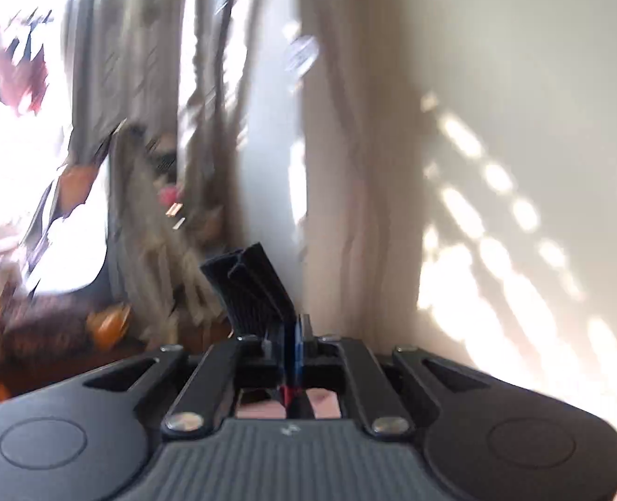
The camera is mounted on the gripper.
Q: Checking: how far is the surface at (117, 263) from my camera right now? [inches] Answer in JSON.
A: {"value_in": 20.6}
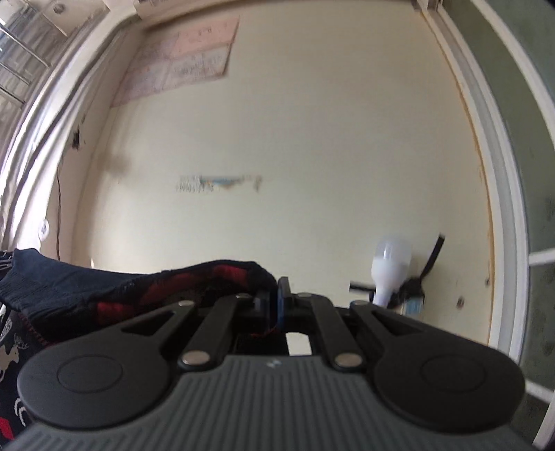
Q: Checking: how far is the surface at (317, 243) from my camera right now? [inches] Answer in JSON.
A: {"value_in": 23.0}
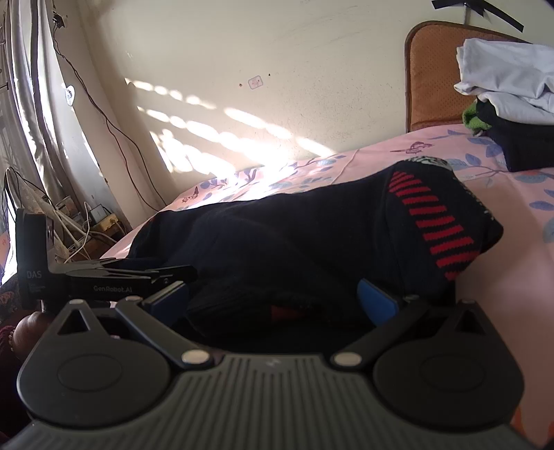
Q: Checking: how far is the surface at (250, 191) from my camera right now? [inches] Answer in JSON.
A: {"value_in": 21.2}
